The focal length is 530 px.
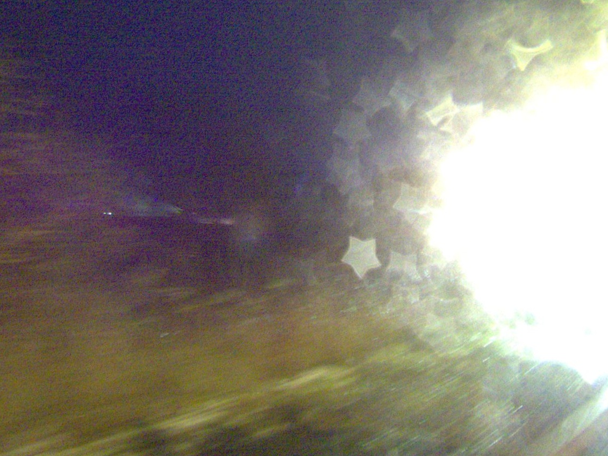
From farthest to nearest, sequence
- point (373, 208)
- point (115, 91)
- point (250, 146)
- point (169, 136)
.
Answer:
point (169, 136), point (250, 146), point (373, 208), point (115, 91)

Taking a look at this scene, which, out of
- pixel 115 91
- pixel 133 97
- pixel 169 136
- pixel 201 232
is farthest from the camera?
pixel 169 136

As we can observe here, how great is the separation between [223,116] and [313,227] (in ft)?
55.4

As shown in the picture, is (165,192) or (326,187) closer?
(326,187)

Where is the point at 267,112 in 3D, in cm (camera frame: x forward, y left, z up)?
(6222, 420, 1312)

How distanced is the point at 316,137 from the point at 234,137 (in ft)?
113

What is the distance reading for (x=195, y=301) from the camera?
99.3ft

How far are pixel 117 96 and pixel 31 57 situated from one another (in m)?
5.55

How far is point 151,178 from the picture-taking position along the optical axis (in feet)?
152

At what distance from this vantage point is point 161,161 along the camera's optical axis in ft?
172

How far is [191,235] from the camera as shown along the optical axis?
3216cm

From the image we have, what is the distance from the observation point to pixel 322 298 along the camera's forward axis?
1007 inches

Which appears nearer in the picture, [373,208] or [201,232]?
[373,208]

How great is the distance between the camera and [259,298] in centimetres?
2707

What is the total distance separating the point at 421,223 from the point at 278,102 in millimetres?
39966

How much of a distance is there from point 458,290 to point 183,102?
47117mm

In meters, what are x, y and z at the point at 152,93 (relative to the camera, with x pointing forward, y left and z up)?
(47.40, 13.59, 11.58)

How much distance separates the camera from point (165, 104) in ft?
162

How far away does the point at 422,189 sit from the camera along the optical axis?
924 inches

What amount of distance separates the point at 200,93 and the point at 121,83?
3761 centimetres

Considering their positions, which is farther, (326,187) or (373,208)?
(326,187)

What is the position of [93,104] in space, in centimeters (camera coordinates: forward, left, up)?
(947, 377, 213)

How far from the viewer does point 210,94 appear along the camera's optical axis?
4939cm
